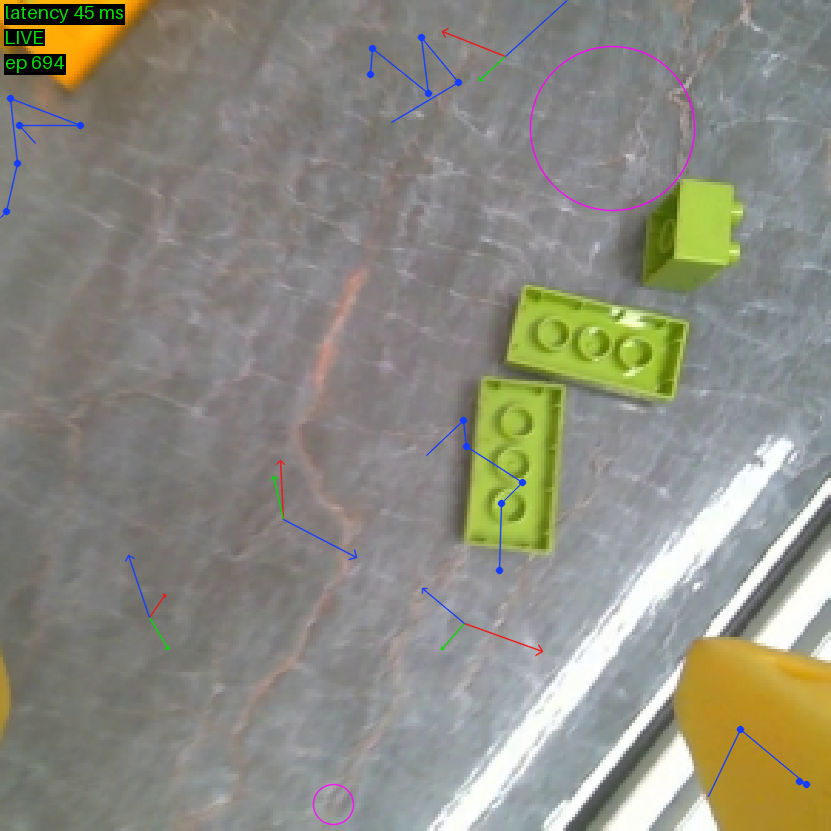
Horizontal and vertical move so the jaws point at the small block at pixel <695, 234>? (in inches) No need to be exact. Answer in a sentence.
Pointing the fingers straight at the small block at pixel <695, 234> calls for a shift of 5 inches right and 1 inch up.

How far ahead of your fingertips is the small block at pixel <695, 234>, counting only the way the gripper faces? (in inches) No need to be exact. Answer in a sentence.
Along the gripper's pointing direction, the small block at pixel <695, 234> lies ahead of the fingertips by 7 inches.

